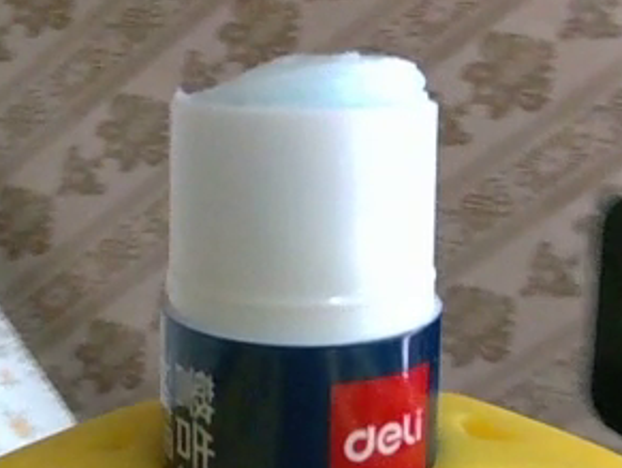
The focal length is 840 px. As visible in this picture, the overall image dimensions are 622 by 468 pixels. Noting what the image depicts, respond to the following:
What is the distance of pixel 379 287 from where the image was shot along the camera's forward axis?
64 millimetres

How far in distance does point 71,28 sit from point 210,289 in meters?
0.671

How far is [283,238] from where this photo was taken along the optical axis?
0.062 meters

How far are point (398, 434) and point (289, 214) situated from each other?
0.79 inches

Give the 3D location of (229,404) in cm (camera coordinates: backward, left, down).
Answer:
(-6.5, 0.6, 1.3)

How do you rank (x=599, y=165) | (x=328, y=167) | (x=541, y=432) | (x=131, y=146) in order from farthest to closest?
(x=131, y=146) → (x=599, y=165) → (x=541, y=432) → (x=328, y=167)

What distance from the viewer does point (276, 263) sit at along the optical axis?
62 millimetres

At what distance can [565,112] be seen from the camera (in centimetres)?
62.1

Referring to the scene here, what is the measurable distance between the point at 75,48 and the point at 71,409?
31.5 cm

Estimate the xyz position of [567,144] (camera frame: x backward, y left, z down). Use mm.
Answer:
(-626, -191, -68)

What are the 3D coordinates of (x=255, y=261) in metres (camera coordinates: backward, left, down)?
(-0.062, 0.004, 0.002)

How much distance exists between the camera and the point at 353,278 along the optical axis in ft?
0.207

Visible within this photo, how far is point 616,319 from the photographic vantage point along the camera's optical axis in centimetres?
14.3

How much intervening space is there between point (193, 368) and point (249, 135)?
0.062 feet

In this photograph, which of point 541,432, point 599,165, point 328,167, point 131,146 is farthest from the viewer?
point 131,146

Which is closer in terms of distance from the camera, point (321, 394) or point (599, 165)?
point (321, 394)

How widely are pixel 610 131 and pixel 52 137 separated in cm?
45.1

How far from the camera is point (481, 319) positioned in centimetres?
66.3

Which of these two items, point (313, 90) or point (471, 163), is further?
point (471, 163)

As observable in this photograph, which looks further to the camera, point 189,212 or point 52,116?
point 52,116

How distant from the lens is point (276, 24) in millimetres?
648

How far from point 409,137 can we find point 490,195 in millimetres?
594

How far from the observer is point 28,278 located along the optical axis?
731 millimetres
